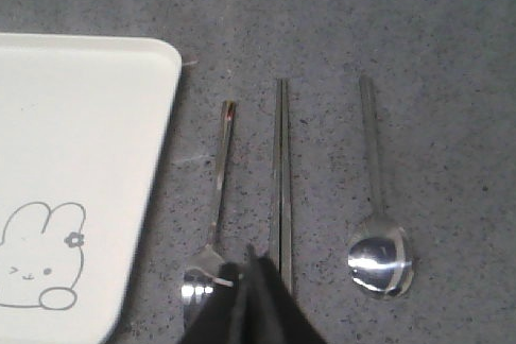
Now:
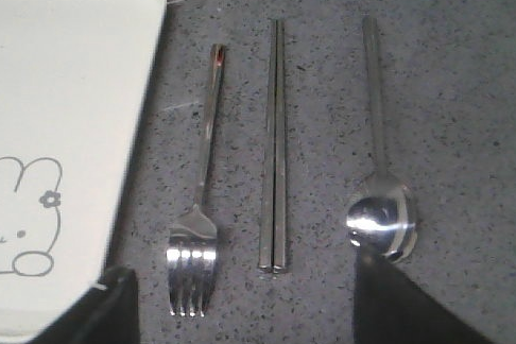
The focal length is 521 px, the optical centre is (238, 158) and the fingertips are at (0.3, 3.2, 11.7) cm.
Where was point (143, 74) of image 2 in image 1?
[160, 128]
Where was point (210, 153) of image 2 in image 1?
[221, 198]
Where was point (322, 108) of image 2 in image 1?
[323, 157]
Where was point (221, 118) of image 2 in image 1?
[231, 166]
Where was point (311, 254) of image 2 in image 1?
[315, 289]
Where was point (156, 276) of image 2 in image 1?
[172, 310]
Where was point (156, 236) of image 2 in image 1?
[172, 273]
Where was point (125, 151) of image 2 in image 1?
[144, 196]
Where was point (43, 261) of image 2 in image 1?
[67, 296]
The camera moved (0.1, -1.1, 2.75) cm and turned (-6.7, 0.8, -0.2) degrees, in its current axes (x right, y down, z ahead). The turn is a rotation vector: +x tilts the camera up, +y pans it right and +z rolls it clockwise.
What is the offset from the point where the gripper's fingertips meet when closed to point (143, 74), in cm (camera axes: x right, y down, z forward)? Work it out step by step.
Same point in image 1: (160, 128)
Lens distortion: small, but the parallax is too slight for a reliable depth
Estimated depth ≈ 32.8 cm
Right of the camera = (x - centre x) * depth / focal length = (143 - 238) * 32.8 / 521 = -6.0 cm
Down from the camera = (y - centre y) * depth / focal length = (74 - 158) * 32.8 / 521 = -5.3 cm
Offset = (right, down, depth) - fingertips = (-6.0, -5.3, 32.8) - (0.3, 3.2, 11.7) = (-6.3, -8.5, 21.1) cm
Between the fingers? no
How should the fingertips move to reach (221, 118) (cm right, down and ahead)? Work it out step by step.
Same point in image 1: (231, 166)
Lens distortion: small
With the camera's turn undone = (231, 166) rotated by (6.7, -0.8, 0.2) degrees = (224, 105)
Disparity in y = 105 - 118 = -13 px
Pixels from centre = 105 - 158 = -53 px
Depth = (focal length * move down - pixels from centre * move ahead) / disparity = (521 * (-1.1) - (-53) * 2.75) / (-13) = (-573.1 - (-145.75)) / (-13) = -427.35 / (-13) = 32.9 cm
Right of the camera = (x - centre x) * depth / focal length = (221 - 238) * 32.9 / 521 = -1.1 cm
Down from the camera = (y - centre y) * depth / focal length = (118 - 158) * 32.9 / 521 = -2.5 cm
Offset = (right, down, depth) - fingertips = (-1.1, -2.5, 32.9) - (0.3, 3.2, 11.7) = (-1.4, -5.7, 21.2) cm
Between the fingers? no
